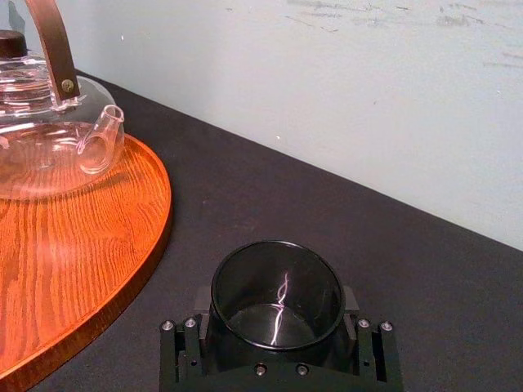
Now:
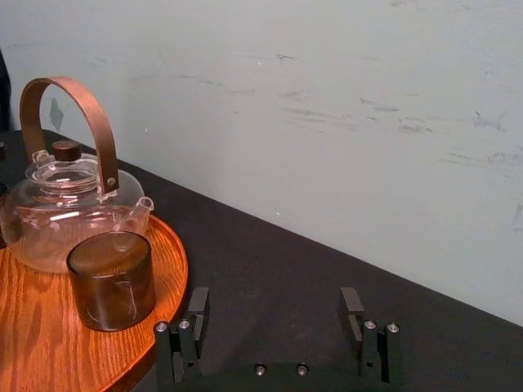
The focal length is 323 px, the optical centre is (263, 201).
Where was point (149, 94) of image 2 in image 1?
out of view
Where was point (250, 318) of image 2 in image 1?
hidden
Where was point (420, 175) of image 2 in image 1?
[458, 85]
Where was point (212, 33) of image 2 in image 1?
out of view
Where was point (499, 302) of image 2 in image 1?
out of view
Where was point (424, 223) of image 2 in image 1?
[454, 146]
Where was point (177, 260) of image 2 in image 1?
[160, 187]
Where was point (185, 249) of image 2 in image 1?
[169, 174]
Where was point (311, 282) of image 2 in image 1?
[316, 214]
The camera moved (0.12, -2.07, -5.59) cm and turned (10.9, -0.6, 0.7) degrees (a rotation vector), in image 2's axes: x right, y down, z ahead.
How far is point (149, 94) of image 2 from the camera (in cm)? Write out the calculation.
In image 1: out of view, so can't triangulate
Estimated depth: about 55.3 cm
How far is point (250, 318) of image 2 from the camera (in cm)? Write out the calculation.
In image 1: hidden, so can't triangulate
Estimated depth: about 30.2 cm
